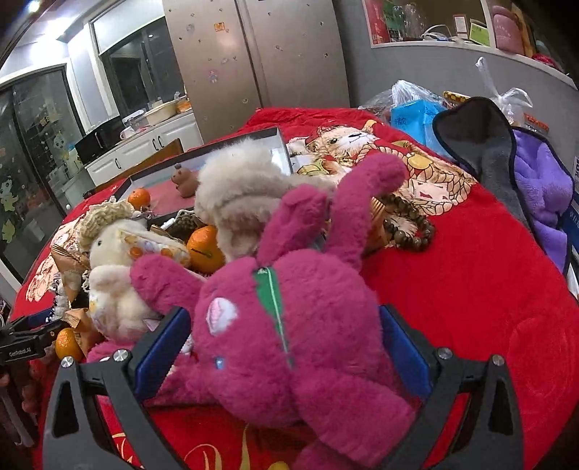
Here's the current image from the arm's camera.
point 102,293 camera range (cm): 10.6
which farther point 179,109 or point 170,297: point 179,109
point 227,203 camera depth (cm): 12.7
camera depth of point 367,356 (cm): 7.6
